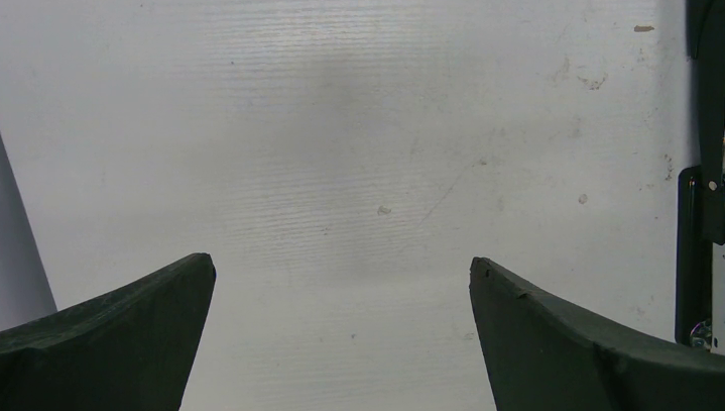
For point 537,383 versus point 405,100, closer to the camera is point 537,383.
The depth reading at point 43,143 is 26.2 centimeters.
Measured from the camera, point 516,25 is 26.3 centimeters away.
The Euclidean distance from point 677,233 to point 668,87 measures 10.6 centimeters.
